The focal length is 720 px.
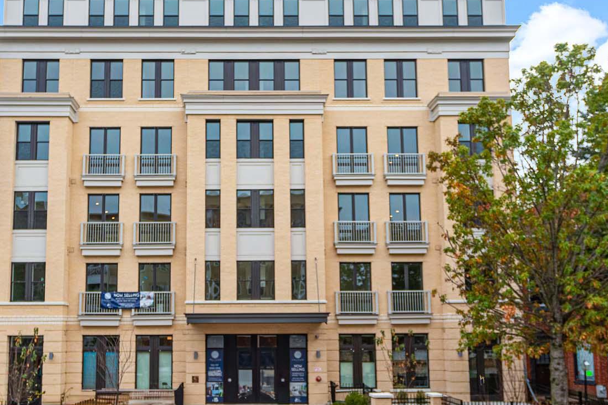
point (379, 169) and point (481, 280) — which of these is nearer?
point (481, 280)

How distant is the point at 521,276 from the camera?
20123 millimetres

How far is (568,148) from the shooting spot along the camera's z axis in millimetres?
20069

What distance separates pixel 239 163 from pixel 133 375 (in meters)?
10.7

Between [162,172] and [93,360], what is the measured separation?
9164 mm

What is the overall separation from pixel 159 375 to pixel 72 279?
236 inches

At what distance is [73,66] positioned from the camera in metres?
34.3

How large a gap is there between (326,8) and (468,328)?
55.7 feet

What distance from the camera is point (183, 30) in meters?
34.4

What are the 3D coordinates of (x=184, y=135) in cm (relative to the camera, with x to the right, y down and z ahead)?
(-573, -321, 3420)

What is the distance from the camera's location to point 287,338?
3267cm

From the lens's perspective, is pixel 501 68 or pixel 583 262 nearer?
pixel 583 262

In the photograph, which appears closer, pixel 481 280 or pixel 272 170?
pixel 481 280

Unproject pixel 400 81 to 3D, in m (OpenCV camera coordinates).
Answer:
(4.73, -5.97, 35.38)

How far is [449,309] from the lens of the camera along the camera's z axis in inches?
1308

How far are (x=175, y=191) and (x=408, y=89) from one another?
486 inches

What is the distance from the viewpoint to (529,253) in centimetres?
2034

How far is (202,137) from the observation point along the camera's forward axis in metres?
33.2

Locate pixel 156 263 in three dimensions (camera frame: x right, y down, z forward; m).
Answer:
(-6.89, 2.87, 33.42)

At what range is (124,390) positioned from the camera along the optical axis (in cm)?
3205

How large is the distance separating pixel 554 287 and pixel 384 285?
14.3 metres
